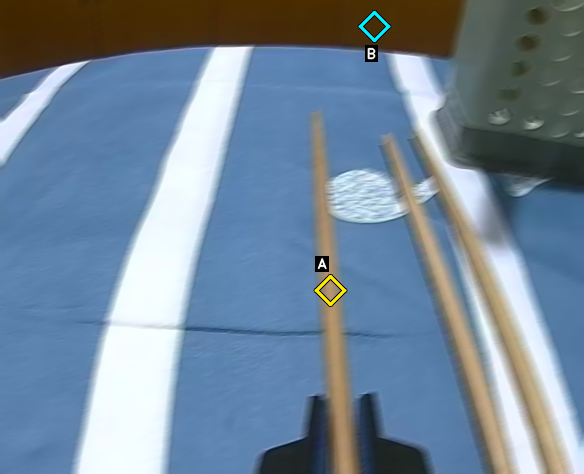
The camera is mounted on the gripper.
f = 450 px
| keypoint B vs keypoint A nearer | Keypoint A |
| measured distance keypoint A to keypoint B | 1319 mm |
